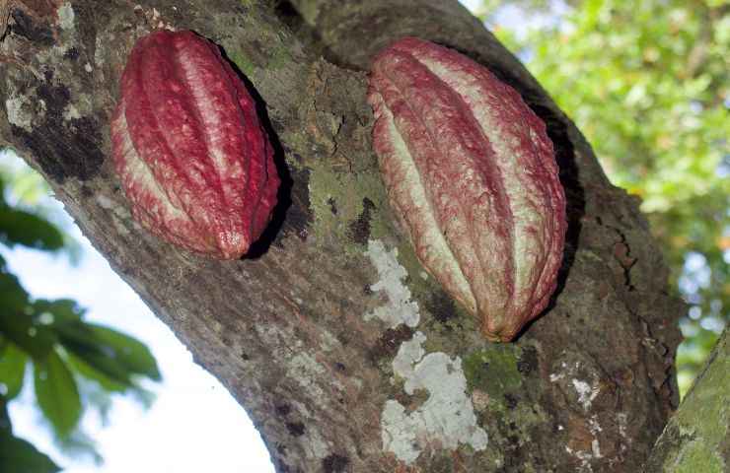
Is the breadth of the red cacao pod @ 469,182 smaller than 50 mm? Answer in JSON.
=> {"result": false}
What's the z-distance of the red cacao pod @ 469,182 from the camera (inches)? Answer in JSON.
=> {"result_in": 27.7}
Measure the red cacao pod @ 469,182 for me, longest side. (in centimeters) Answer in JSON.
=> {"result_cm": 17.0}
